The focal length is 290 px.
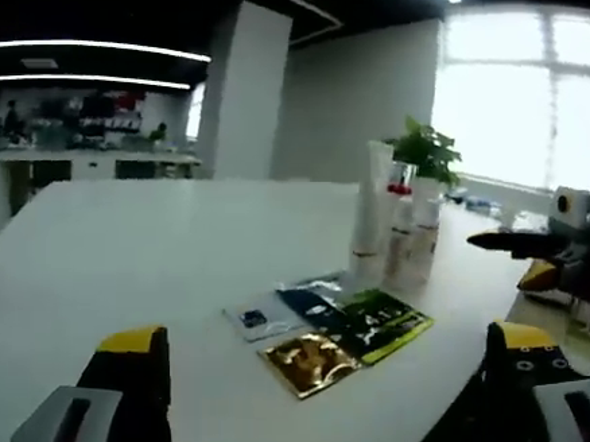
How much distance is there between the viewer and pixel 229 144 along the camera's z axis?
300.6cm

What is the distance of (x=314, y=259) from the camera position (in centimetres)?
45.4

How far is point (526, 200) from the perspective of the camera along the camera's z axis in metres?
1.797

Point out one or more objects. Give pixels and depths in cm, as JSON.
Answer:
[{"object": "table", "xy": [150, 249], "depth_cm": 40.5}, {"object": "sachets", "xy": [337, 332], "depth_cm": 26.1}]

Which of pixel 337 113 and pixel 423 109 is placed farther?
pixel 337 113

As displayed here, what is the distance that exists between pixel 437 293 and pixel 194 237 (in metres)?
0.403

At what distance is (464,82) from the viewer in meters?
2.113

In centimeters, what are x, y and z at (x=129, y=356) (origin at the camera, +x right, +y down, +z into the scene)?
(-5.9, 4.8, 8.1)

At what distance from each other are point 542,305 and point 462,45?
9.279 feet

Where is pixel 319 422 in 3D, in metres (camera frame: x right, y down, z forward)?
(0.013, 0.136, 0.157)

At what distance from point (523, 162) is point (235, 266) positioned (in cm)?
247.9

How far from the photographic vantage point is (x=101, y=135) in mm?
4292

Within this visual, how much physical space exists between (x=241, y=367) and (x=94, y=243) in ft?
1.114

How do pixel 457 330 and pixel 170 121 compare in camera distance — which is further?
pixel 170 121

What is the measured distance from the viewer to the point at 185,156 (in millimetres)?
2777

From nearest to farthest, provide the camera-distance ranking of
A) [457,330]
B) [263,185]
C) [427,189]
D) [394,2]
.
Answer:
[457,330] < [427,189] < [263,185] < [394,2]

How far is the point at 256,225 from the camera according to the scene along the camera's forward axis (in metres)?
0.607

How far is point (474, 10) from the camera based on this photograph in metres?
1.833
